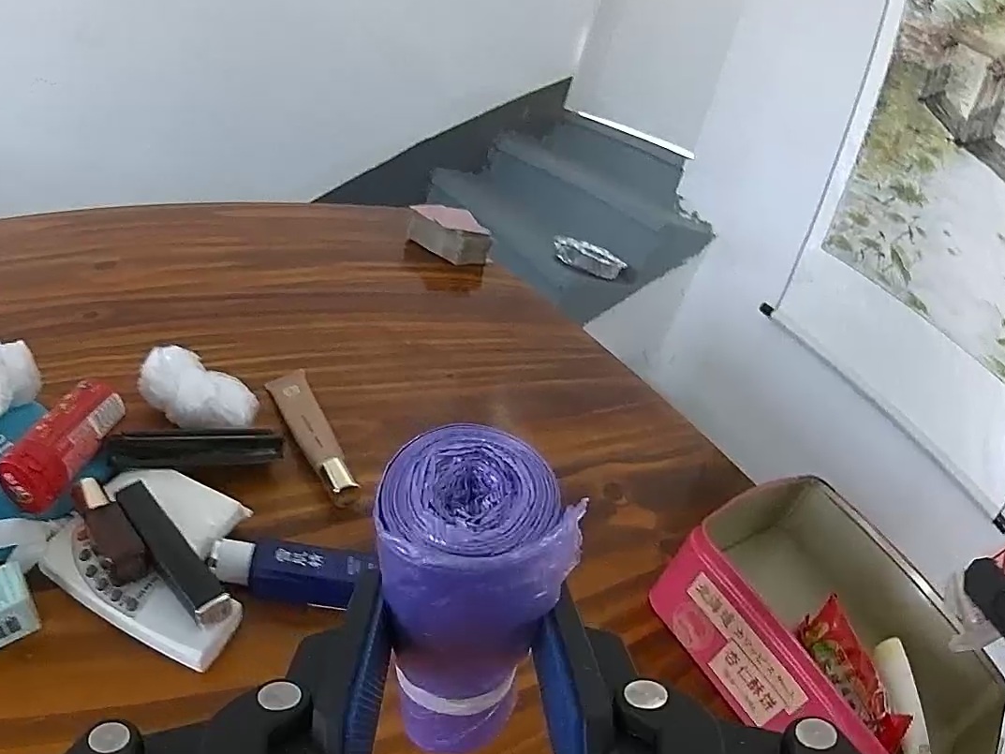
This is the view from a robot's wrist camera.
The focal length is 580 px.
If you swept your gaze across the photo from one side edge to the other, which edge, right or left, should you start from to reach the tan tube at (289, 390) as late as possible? right
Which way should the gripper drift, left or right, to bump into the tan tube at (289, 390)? left
